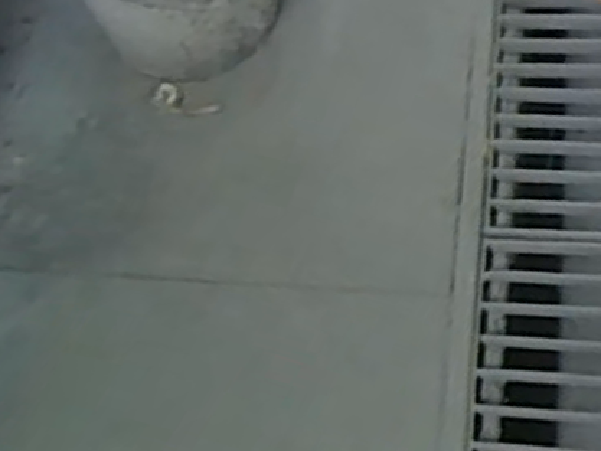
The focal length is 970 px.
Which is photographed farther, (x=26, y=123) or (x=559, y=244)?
(x=26, y=123)

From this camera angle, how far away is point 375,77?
1442 millimetres

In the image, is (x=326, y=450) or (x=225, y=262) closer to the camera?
(x=326, y=450)

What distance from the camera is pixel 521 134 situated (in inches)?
53.67

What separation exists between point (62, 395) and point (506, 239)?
590 millimetres

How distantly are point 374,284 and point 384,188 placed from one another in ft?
0.482

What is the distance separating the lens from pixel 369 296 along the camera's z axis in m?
1.264

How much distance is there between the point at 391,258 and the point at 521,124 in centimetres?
28.5

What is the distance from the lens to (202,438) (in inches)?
46.68

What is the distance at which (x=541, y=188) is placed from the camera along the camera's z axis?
131.6cm

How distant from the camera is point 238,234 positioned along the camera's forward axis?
1.339m

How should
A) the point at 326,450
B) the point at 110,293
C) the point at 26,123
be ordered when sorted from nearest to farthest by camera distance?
the point at 326,450 → the point at 110,293 → the point at 26,123

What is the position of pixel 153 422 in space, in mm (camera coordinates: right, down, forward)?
(-172, 234, 1199)

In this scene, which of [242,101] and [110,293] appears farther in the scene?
[242,101]

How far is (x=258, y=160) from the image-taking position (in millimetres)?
1402

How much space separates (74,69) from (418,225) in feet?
1.977

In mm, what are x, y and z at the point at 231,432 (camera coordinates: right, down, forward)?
(-80, 247, 1193)

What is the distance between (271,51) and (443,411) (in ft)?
2.068

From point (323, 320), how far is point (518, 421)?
0.273 m

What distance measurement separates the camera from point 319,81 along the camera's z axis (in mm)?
1447

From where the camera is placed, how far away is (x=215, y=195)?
1380mm

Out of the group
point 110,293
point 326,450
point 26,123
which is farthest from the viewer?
point 26,123

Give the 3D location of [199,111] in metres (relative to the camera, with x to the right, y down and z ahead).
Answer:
(-0.148, -0.170, 1.465)
